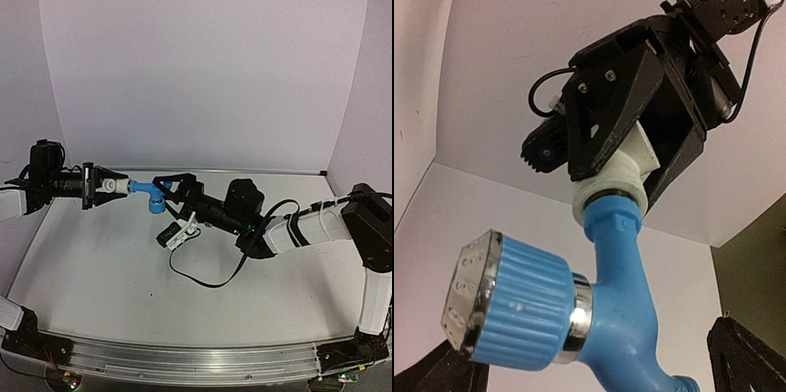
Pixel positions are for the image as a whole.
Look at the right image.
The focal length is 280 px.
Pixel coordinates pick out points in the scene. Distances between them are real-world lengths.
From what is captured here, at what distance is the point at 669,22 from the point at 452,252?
0.590 m

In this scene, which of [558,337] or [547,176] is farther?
[547,176]

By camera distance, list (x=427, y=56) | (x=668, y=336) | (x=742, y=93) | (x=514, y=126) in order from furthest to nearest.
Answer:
(x=668, y=336) > (x=514, y=126) > (x=427, y=56) > (x=742, y=93)

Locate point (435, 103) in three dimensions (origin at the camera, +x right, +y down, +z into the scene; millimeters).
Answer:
(-338, -202, 533)

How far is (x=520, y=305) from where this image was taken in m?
0.064

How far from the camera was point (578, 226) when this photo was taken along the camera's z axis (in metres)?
0.773

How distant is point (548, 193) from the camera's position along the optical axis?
771 mm

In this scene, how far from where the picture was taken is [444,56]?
0.469 metres

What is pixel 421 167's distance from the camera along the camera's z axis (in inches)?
22.46

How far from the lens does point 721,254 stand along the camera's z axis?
1086 mm

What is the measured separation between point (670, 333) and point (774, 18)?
763 millimetres

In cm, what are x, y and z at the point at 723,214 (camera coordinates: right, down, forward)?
(41.4, 6.0, 80.7)

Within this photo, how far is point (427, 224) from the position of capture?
0.578 metres

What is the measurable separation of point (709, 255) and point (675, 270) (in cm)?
18.5

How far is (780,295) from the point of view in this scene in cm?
108.3

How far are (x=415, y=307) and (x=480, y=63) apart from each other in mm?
503

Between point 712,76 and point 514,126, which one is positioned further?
point 514,126
